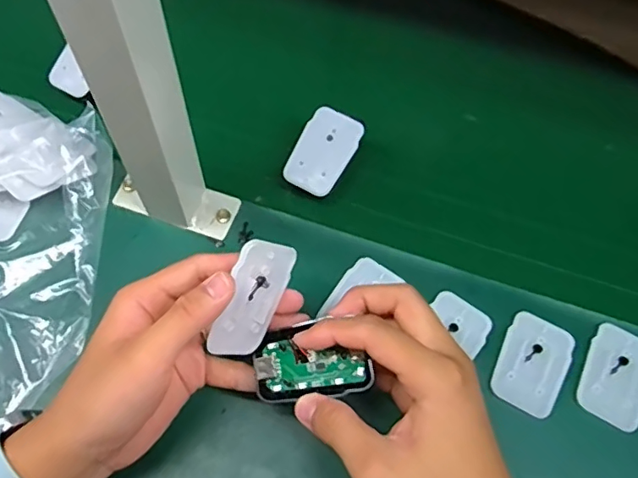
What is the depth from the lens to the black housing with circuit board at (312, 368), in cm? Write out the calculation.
Opposite edges: (251, 361), (372, 362)
Physical size parallel to the image plane ≈ 7.1 cm
Size in the image = √((372 - 251)² + (362 - 361)²) = 121 px
Focal length ≈ 540 px
Distance = focal length × physical size / size in the image = 540 × 7.1 / 121 = 31.7 cm
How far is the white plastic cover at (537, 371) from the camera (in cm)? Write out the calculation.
Opposite edges: (548, 322), (515, 407)
Physical size parallel to the image plane ≈ 6.5 cm
Size in the image = √((548 - 515)² + (407 - 322)²) = 91 px
Distance = focal length × physical size / size in the image = 540 × 6.5 / 91 = 38.6 cm
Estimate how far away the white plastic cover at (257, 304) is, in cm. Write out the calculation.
Opposite edges: (270, 242), (227, 356)
Physical size parallel to the image plane ≈ 7.0 cm
Size in the image = √((270 - 227)² + (356 - 242)²) = 122 px
Distance = focal length × physical size / size in the image = 540 × 7.0 / 122 = 31.0 cm
